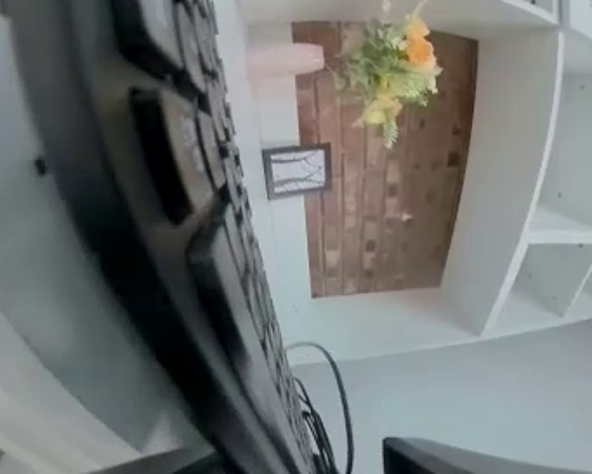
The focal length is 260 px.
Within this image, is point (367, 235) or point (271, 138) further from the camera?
point (367, 235)

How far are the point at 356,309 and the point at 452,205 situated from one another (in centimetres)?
42.8

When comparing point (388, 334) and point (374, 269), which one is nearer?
point (388, 334)

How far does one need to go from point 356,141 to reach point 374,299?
43.1 cm

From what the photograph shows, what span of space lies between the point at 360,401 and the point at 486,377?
481 mm

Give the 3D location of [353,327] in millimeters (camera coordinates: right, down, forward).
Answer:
(146, 226, 626)

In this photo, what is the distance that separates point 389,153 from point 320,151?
0.208 m

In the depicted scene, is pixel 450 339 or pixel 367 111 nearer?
pixel 367 111

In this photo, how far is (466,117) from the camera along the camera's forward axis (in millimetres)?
620

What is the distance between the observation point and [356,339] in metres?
0.586

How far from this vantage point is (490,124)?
19.54 inches

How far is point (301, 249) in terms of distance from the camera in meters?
0.673

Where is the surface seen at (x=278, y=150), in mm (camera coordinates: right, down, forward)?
(-36, -179, 554)

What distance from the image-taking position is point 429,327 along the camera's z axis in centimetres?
59.2

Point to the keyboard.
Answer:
(186,179)

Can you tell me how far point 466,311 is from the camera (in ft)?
1.972

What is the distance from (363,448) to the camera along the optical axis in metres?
0.544

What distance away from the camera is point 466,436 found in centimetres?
52.4
